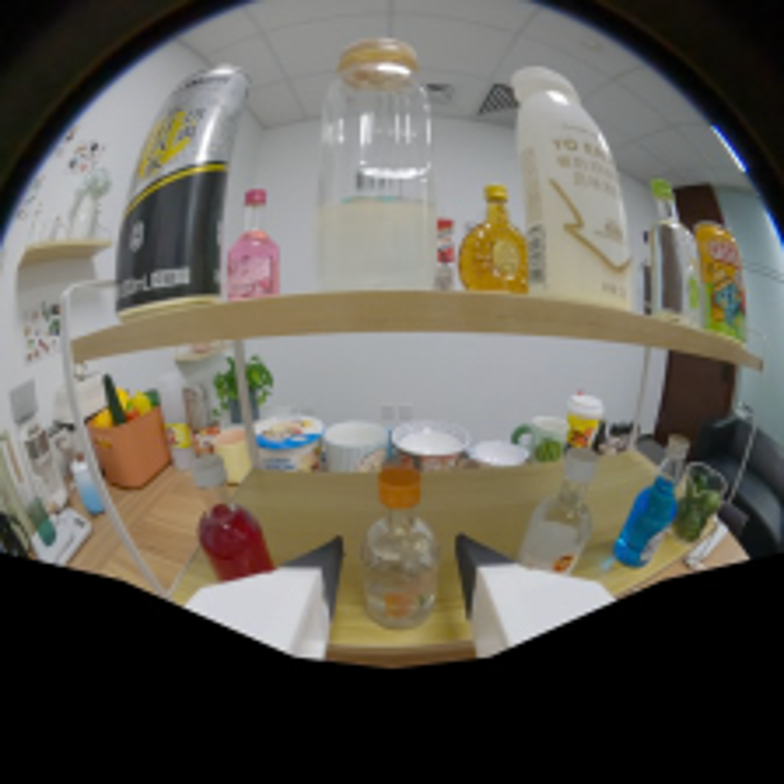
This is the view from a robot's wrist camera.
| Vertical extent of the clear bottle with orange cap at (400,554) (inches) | 3.8 |
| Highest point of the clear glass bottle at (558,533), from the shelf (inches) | 3.8 |
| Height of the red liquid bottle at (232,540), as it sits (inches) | 3.8 |
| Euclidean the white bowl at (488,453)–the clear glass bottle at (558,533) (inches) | 18.8 |
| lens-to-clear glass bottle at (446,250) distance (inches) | 68.7 |
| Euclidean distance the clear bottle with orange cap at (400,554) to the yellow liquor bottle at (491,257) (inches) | 7.6 |
